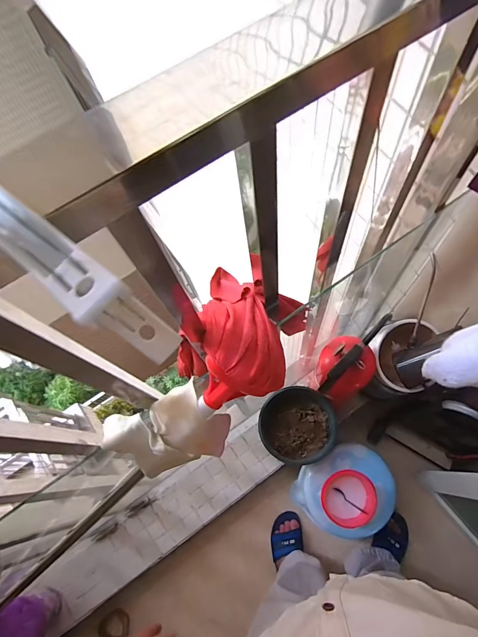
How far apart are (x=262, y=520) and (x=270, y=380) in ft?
3.118

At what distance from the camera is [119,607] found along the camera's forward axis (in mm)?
1048

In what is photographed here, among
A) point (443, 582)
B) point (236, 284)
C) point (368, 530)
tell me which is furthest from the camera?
point (443, 582)

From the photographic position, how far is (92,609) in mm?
1026

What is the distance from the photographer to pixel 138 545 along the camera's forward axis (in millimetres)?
1060

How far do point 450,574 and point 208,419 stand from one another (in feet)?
3.701

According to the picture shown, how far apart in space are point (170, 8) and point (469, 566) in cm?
178.7

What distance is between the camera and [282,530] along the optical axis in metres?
1.107

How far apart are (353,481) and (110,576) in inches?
33.80

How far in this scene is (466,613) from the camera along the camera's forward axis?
0.330 meters

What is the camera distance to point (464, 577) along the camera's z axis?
0.962 metres

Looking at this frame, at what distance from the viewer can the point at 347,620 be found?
27.7cm

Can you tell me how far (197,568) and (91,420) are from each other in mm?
901

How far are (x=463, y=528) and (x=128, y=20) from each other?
68.46 inches

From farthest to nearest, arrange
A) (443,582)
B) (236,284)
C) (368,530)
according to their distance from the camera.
(443,582), (368,530), (236,284)

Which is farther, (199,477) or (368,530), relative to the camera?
(199,477)

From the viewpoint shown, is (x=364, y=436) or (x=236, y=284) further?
(x=364, y=436)

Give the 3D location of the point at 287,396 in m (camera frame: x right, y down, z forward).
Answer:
(0.150, 0.246, 0.997)

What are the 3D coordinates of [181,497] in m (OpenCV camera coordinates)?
(-0.184, 0.595, 1.071)

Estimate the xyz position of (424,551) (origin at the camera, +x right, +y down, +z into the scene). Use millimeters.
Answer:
(657, 834, 1042)

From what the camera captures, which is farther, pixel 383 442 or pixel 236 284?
pixel 383 442

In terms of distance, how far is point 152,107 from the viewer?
1.704ft

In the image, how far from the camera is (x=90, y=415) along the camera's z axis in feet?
1.823
